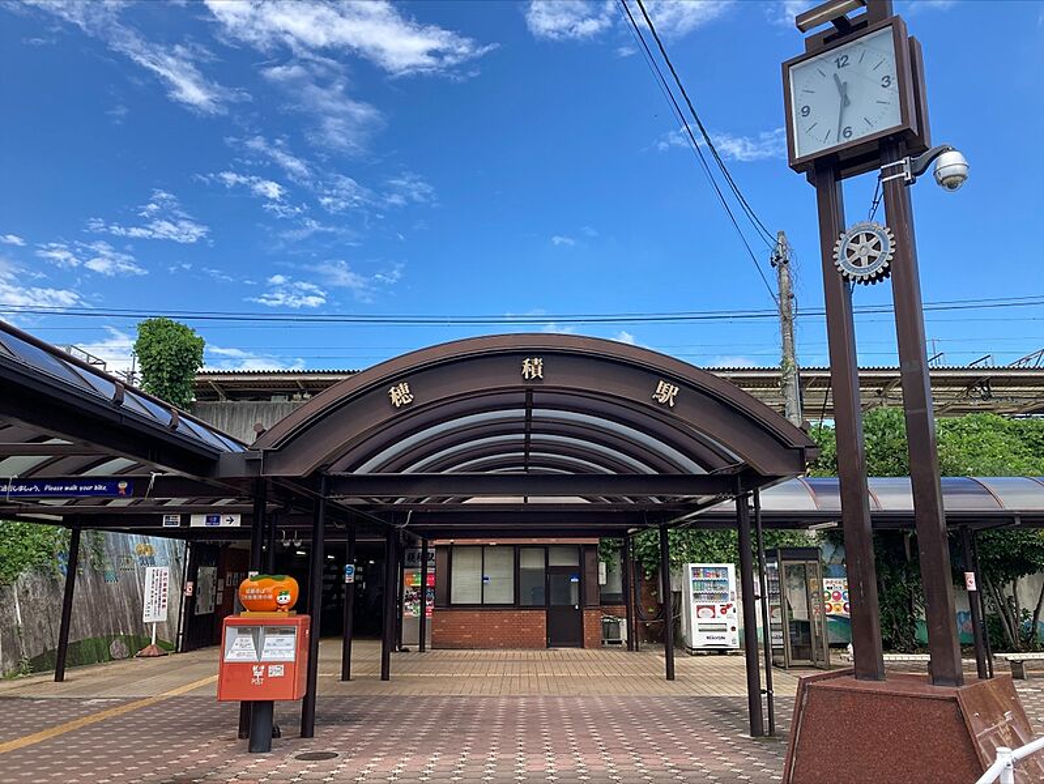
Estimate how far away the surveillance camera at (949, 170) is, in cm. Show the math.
Edge pixels: (951, 148), (951, 192)
Real size ≈ 32.1 cm
Size in pixels = 192 - 148 = 44 px
Focal length ≈ 790 px
Depth = focal length × real size / size in pixels = 790 × 32.1 / 44 = 576.3 cm
